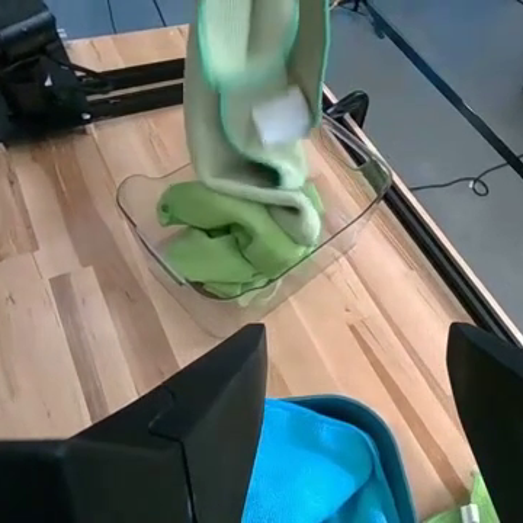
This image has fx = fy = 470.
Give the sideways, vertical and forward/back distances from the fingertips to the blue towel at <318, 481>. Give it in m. 0.01 m to the left, 0.20 m down, 0.16 m forward
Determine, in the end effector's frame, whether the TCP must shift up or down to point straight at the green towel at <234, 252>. down
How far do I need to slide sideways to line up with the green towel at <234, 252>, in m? 0.09 m to the left
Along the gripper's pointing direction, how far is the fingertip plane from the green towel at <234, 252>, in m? about 0.32 m
